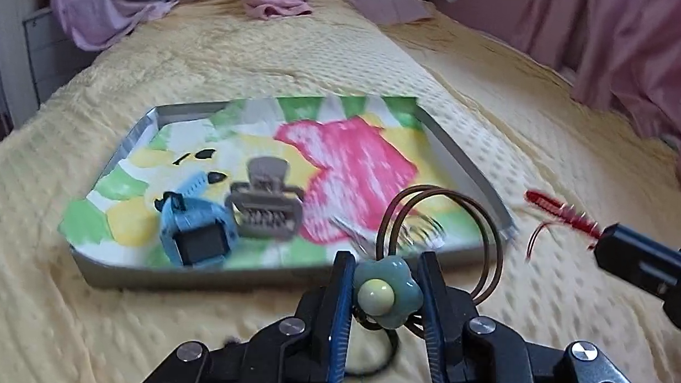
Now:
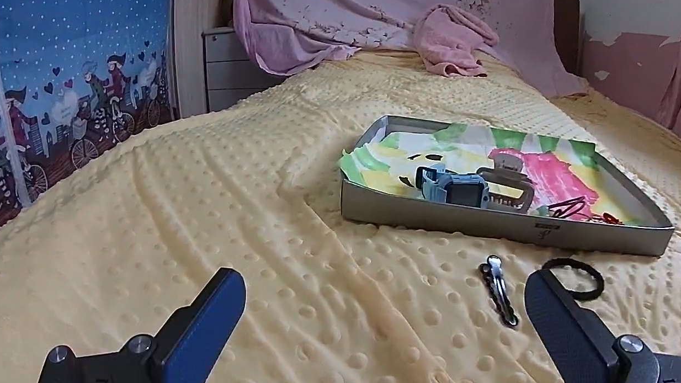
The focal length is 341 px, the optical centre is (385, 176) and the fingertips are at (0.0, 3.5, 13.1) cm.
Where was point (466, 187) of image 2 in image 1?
[200, 231]
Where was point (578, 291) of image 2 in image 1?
[358, 368]
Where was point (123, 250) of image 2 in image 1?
out of view
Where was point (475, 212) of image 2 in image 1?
[204, 274]
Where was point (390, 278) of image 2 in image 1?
out of view
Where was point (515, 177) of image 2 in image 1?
[275, 194]
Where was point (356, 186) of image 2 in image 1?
[79, 254]
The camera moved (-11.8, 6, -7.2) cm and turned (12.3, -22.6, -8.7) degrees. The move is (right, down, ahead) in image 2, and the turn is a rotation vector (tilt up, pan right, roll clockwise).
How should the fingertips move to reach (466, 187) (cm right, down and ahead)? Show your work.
Same point in image 1: (200, 231)
Lens distortion: too large to triangulate
Estimated depth ≈ 29.9 cm
Right of the camera = (x - centre x) * depth / focal length = (466 - 385) * 29.9 / 341 = 7.1 cm
Down from the camera = (y - centre y) * depth / focal length = (187 - 176) * 29.9 / 341 = 1.0 cm
From the fingertips = (right, down, depth) - fingertips = (7.1, 1.0, 29.9) - (0.0, 3.5, 13.1) = (7.1, -2.5, 16.8) cm
Is that point where the fingertips would close? no
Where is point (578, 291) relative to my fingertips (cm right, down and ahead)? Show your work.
Same point in image 1: (358, 368)
Lens distortion: large, but it mostly cancels out here
Without the rotation = (358, 368) rotated by (-12.3, 22.6, 8.7) degrees = (461, 492)
Disparity in y = 492 - 291 = 201 px
Pixels from centre = 492 - 176 = 316 px
Depth = (focal length * move down - pixels from centre * move ahead) / disparity = (341 * 6 - 316 * (-7.2)) / 201 = (2046 - (-2275.2)) / 201 = 4321.2 / 201 = 21.5 cm
Right of the camera ≈ 14.4 cm
Down from the camera ≈ 8.6 cm
From the fingertips = (right, down, depth) - fingertips = (14.4, 8.6, 21.5) - (0.0, 3.5, 13.1) = (14.4, 5.1, 8.4) cm
Is that point where the fingertips would close? no
